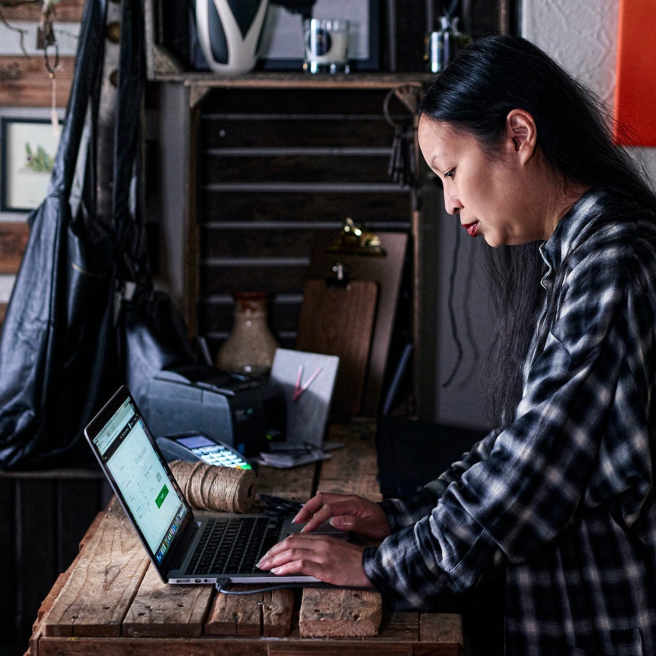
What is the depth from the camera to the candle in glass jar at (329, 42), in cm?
286.3
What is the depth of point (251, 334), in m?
2.988
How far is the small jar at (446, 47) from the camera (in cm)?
281.6
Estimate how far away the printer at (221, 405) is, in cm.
256.8
